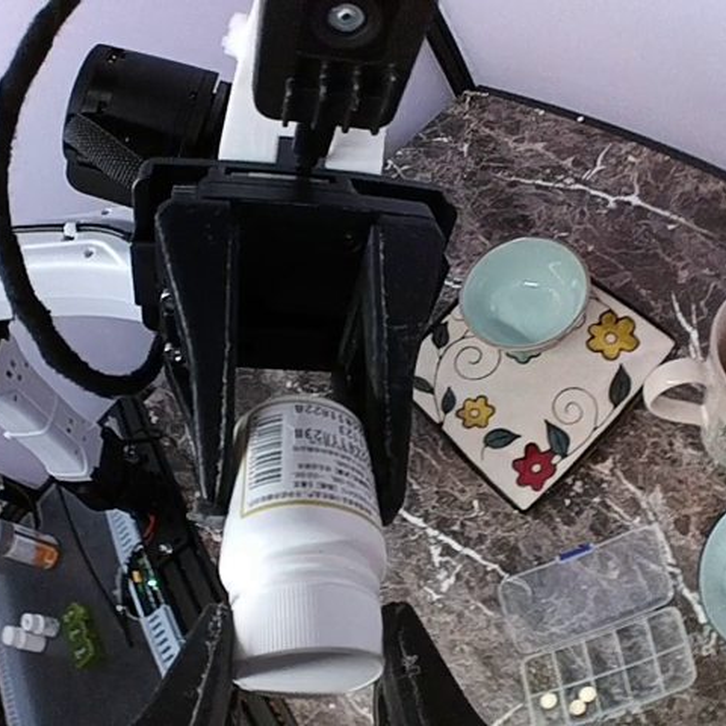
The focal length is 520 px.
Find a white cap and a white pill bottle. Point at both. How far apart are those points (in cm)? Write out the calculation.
White cap: pixel (310, 639), depth ~ 7.6 cm
White pill bottle: pixel (304, 548), depth ~ 8.8 cm
Offset in the image plane ~ 1.2 cm
Depth offset = 8.8 - 7.6 = 1.2 cm
Total distance = sqrt(offset in the image plane**2 + depth offset**2) = sqrt(1.2**2 + 1.2**2) = 1.7 cm
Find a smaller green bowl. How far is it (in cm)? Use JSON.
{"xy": [525, 291], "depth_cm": 45.1}
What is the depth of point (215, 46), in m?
0.57
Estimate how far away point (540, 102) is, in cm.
61.7
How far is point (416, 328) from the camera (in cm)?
12.5
